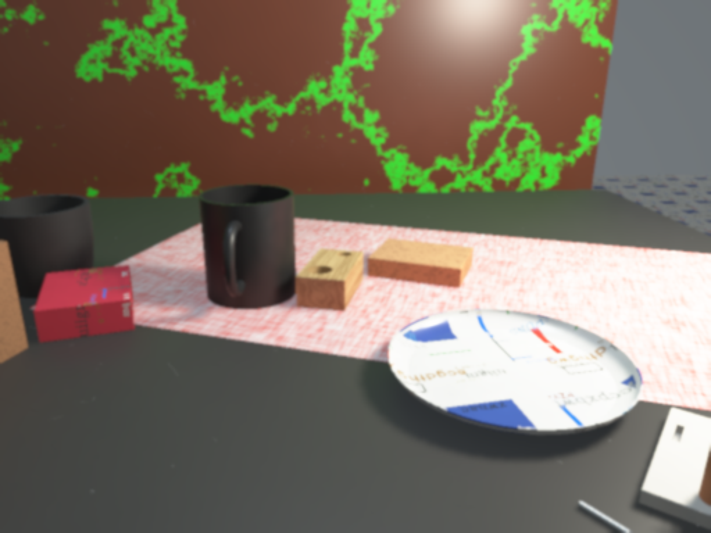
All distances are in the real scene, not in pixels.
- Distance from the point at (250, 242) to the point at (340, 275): 8.8cm
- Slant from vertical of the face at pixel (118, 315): 0 deg
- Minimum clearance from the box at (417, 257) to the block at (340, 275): 0.9cm
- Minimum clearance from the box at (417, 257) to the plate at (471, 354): 8.6cm
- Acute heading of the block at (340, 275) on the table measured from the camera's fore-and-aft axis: 12 deg
